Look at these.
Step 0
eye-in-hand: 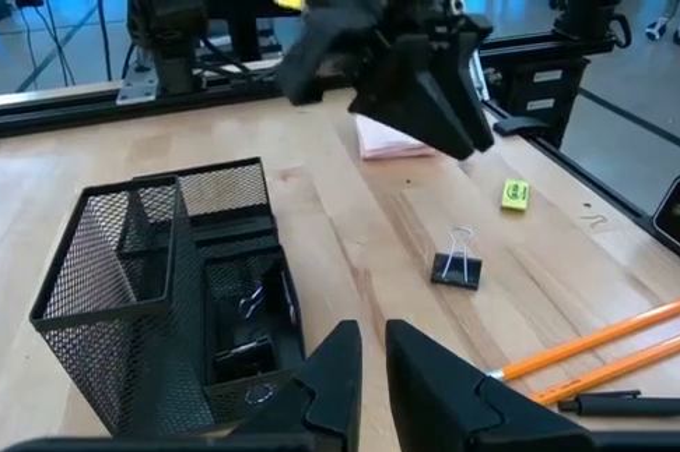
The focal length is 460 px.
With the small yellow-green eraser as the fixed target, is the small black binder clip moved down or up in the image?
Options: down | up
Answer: up
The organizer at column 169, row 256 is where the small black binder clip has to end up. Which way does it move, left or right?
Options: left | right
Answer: left
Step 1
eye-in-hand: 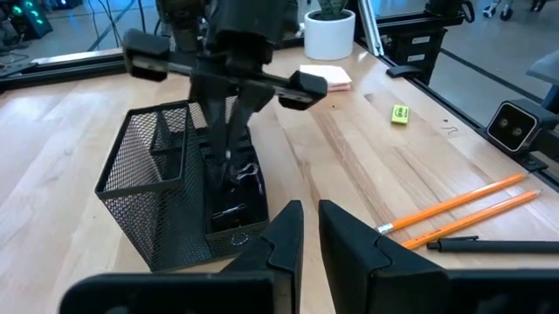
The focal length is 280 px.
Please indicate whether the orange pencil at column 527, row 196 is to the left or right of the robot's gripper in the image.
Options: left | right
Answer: right
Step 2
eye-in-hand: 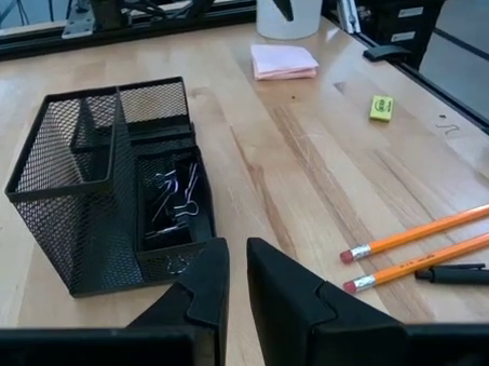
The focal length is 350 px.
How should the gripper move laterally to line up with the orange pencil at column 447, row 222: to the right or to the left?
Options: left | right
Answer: right
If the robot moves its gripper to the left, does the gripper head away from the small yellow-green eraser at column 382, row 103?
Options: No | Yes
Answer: Yes
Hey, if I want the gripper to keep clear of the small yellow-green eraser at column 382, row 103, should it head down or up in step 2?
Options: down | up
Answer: down
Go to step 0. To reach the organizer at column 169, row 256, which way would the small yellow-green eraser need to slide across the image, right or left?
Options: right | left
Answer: left
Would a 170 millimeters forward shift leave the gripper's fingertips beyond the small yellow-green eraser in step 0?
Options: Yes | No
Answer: No
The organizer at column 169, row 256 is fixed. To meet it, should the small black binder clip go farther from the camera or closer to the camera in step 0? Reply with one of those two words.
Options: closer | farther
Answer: closer
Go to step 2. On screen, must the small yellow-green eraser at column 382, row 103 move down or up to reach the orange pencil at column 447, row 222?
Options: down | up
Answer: down
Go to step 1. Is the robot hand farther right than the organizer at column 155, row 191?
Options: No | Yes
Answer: Yes
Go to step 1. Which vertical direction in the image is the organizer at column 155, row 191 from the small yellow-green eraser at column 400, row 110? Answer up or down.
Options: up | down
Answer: down
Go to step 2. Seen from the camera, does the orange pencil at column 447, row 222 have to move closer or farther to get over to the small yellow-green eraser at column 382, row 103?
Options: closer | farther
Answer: farther
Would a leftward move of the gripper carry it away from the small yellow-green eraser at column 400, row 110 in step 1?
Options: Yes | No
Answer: Yes
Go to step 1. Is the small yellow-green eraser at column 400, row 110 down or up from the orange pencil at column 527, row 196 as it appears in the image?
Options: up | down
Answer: up
